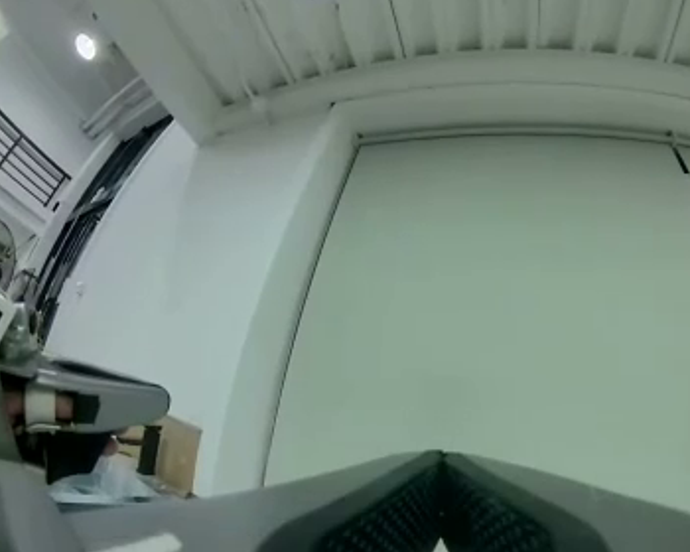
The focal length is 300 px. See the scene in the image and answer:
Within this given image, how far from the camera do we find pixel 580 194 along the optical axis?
3.084ft

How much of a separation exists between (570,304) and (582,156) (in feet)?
2.549

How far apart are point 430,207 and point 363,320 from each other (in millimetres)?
551

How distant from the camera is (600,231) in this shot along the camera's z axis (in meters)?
0.831

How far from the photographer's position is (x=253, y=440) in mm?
978

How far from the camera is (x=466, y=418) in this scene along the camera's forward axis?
30.01 inches

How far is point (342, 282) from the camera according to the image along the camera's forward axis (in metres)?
1.218

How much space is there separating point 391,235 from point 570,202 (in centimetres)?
75.3

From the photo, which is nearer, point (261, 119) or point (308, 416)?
point (308, 416)

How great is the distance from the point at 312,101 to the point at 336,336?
4.480 feet

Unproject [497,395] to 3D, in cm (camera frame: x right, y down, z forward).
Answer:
(43.7, 35.6, 75.0)

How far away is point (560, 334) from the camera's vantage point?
0.741 m

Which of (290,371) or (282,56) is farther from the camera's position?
(282,56)

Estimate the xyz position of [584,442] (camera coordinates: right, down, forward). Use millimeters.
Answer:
(640, 469, 564)

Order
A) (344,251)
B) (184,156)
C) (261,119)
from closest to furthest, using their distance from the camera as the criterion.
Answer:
(344,251)
(261,119)
(184,156)

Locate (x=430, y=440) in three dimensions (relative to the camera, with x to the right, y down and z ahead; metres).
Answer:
(0.233, 0.493, 0.779)

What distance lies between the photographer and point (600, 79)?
3.116ft

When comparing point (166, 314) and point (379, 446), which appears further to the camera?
point (166, 314)

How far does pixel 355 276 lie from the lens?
1.202 metres

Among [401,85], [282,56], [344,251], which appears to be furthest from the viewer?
[282,56]

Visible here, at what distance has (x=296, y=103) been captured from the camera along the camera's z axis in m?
1.723

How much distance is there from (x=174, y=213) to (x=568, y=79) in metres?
2.215

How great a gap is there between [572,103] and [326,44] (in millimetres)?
1350
